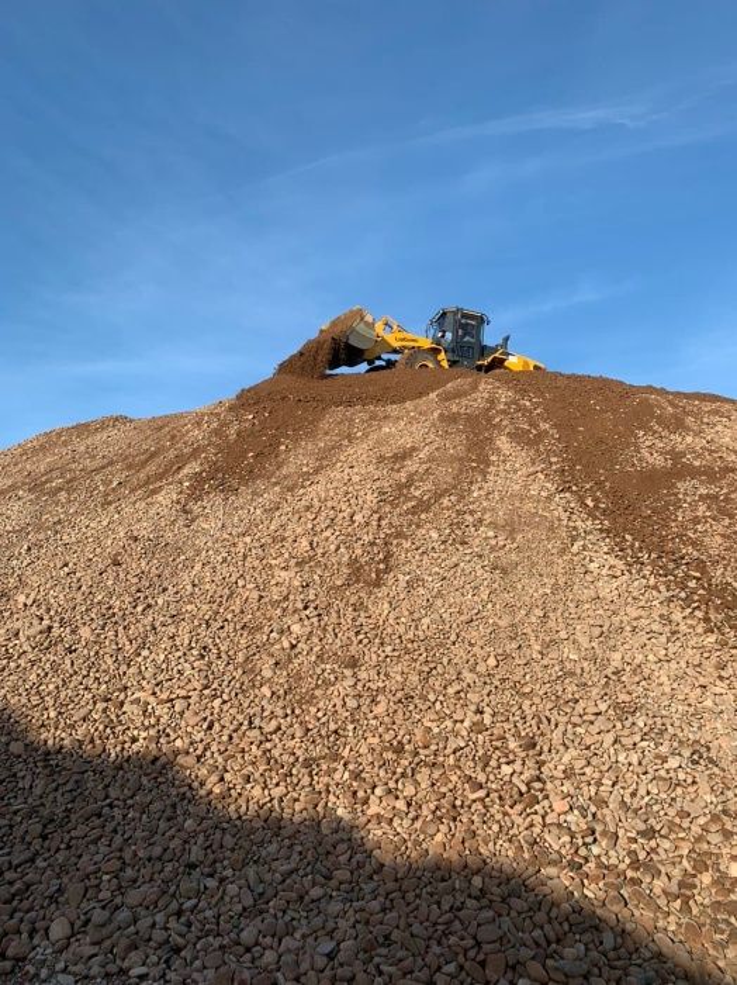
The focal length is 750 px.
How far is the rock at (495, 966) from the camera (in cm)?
451.6
